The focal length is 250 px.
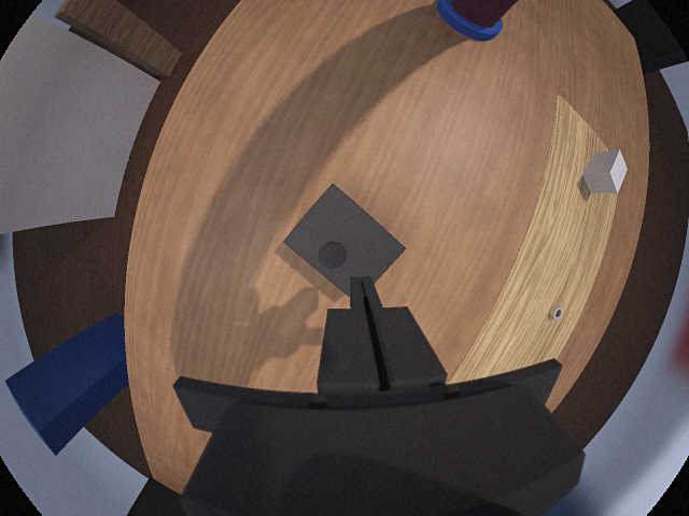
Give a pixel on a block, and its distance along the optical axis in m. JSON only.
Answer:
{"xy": [603, 173], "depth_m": 0.185}

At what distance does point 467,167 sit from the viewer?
0.231m

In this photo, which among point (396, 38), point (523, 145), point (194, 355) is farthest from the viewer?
point (194, 355)

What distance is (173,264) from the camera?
9.95 inches

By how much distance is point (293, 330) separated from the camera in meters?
0.267

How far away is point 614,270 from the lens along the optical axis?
0.254 m

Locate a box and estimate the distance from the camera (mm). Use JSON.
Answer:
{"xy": [350, 233], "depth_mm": 202}

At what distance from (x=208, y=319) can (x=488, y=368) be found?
1.234ft

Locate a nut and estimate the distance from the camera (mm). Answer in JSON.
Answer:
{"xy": [556, 312], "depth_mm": 255}

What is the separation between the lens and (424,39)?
0.199m

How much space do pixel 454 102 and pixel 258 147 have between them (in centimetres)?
21.8

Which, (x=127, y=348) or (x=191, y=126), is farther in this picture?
(x=127, y=348)

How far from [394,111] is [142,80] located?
4.875 feet

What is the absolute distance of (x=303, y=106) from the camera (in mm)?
220

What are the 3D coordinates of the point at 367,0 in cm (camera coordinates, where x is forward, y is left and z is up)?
(18.7, -2.9, 32.2)

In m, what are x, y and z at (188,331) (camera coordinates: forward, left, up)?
(0.270, 0.204, -0.097)

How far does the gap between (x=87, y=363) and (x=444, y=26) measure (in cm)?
177.6

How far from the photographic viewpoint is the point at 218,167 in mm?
231

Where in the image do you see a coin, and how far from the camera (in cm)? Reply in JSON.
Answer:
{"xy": [333, 255], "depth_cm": 20.4}

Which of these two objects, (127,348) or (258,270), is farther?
(127,348)

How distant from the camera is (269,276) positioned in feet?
0.836
